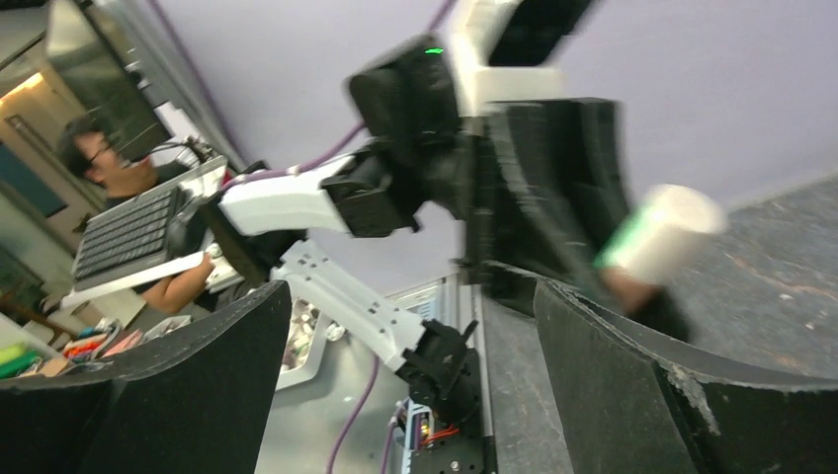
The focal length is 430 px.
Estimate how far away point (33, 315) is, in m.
3.908
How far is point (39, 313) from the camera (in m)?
3.976
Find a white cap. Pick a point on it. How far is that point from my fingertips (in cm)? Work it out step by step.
Where the fingertips would meet: pixel (412, 286), depth ≈ 15.0 cm
White cap: pixel (664, 234), depth ≈ 14.6 cm
Ahead = object depth − fingertip depth = 14.6 − 15.0 = -0.4 cm
Right of the fingertips ≈ 8.7 cm
Down from the fingertips ≈ -1.8 cm
Distance = √(ahead² + right² + down²) = √((-0.4)² + 8.7² + (-1.8)²) = 8.9 cm
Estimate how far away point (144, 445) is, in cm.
6.9
